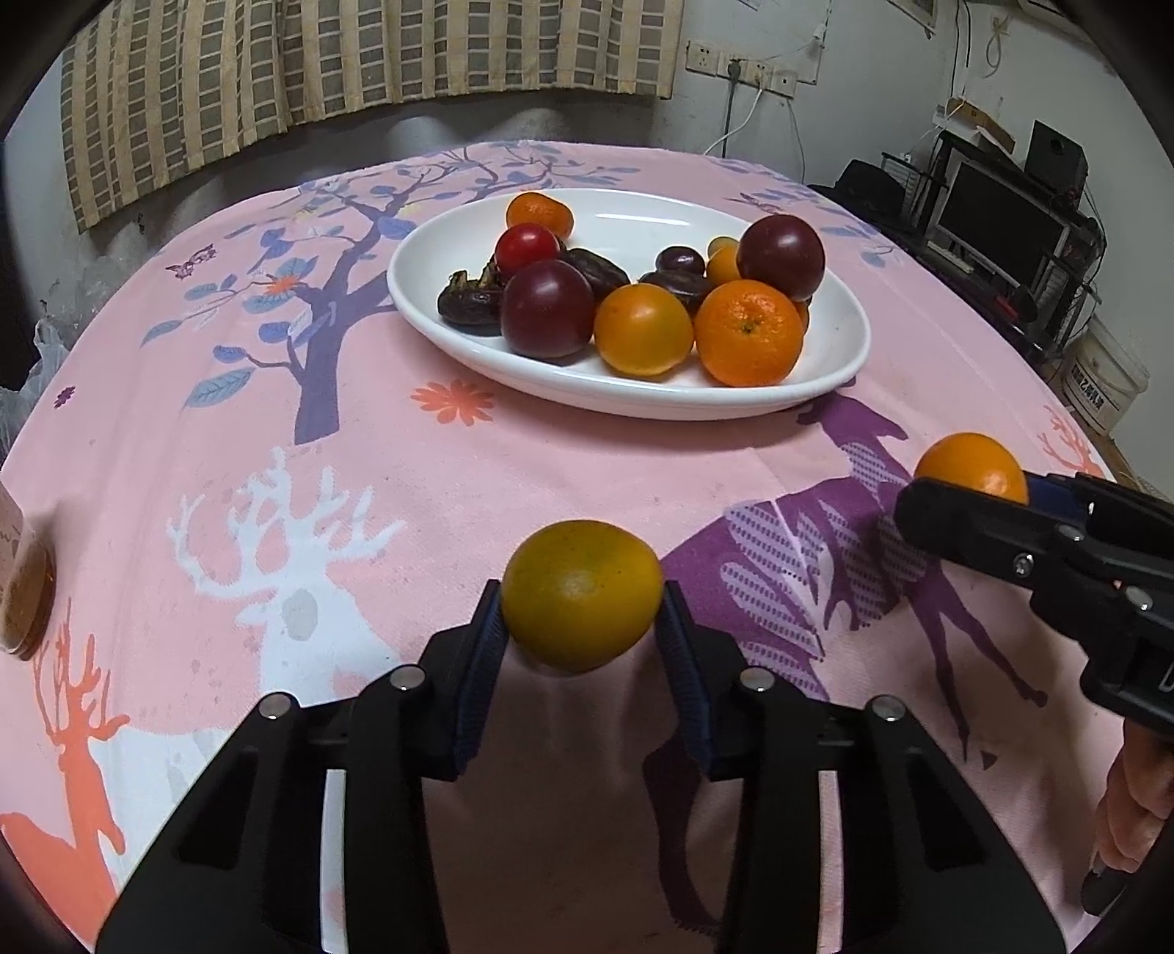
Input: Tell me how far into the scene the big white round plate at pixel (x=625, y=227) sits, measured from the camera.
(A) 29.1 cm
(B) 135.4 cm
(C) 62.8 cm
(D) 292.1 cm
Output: A
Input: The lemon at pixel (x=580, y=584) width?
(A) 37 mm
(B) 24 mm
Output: A
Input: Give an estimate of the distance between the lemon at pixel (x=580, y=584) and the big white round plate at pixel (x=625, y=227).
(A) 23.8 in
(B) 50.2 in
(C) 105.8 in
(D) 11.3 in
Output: D
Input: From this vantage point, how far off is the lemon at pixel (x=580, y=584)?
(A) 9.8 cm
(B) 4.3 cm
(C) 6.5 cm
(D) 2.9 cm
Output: A
